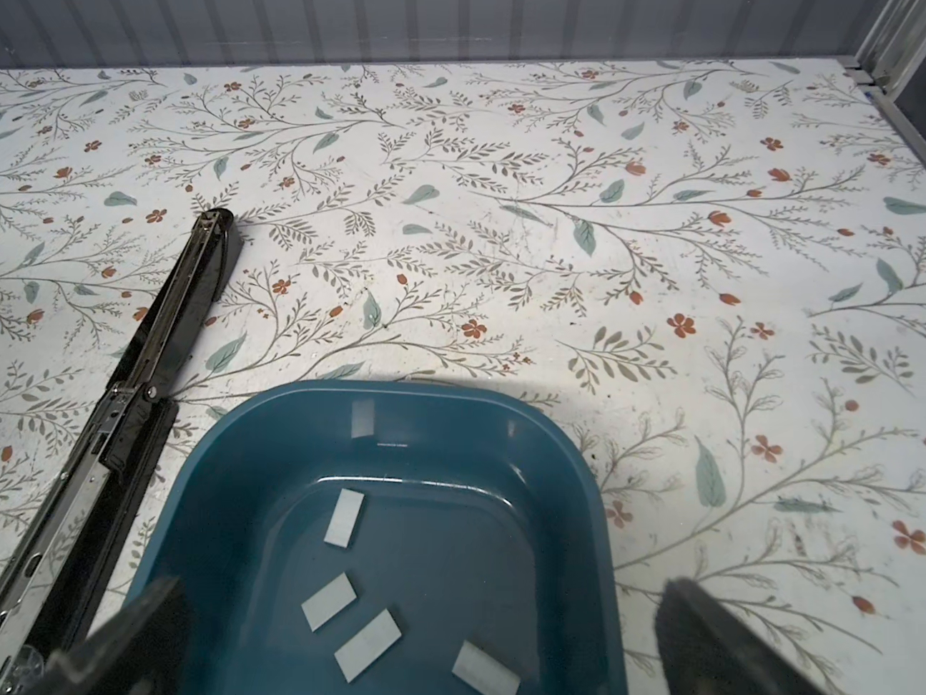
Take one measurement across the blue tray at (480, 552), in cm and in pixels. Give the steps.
Physical size ≈ 16.5 cm
Edge pixels: (136, 576), (611, 576)
Size in the image = 611 - 136 = 475 px
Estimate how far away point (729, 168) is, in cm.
38.4
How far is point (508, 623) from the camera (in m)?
0.208
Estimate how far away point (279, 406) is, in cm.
21.2
